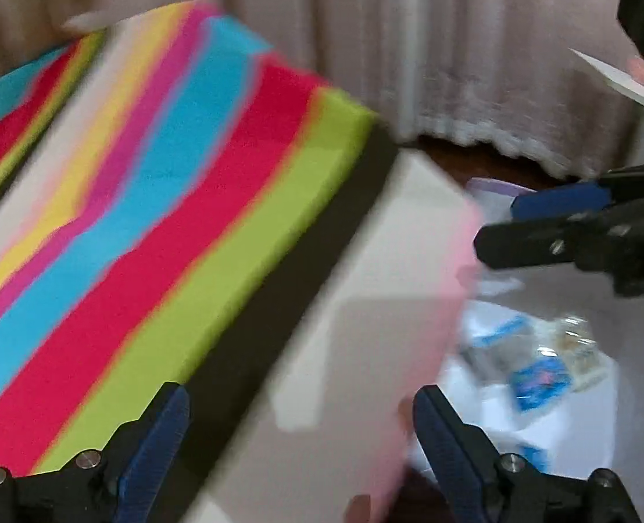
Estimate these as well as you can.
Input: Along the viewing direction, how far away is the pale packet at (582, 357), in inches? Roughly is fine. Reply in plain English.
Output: Estimated at 12 inches.
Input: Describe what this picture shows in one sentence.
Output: A blurry, brightly striped object fills the left side, with black gripper parts at the edges and some small clear and blue packets on the right.
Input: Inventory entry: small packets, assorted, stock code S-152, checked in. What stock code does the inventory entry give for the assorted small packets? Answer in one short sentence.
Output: The stock code is S-152.
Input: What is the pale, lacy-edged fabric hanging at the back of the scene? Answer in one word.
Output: Curtain
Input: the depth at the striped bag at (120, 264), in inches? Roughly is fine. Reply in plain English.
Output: Estimated at 9 inches.
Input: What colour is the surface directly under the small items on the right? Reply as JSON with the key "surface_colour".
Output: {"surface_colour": "white"}
